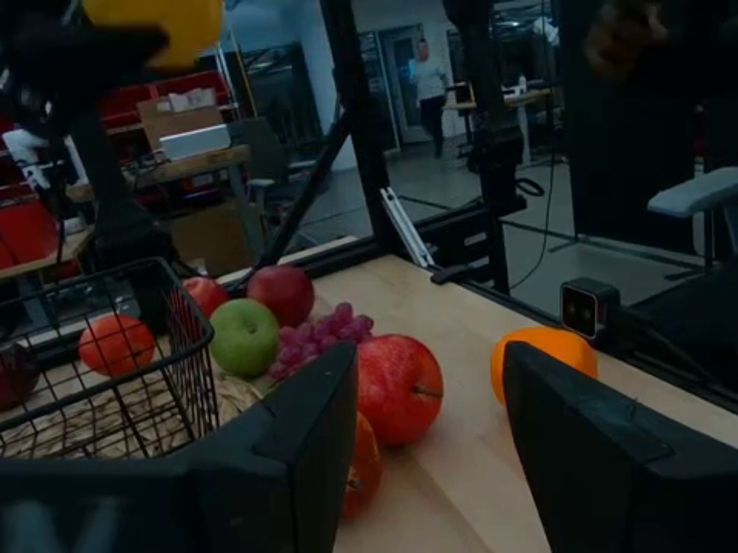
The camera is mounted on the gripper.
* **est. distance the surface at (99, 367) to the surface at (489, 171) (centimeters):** 62
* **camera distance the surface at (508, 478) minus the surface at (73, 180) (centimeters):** -211
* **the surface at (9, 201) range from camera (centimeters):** 219
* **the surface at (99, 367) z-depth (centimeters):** 59
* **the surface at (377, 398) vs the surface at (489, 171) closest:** surface at (377, 398)
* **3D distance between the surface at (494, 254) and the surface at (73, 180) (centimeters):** 230
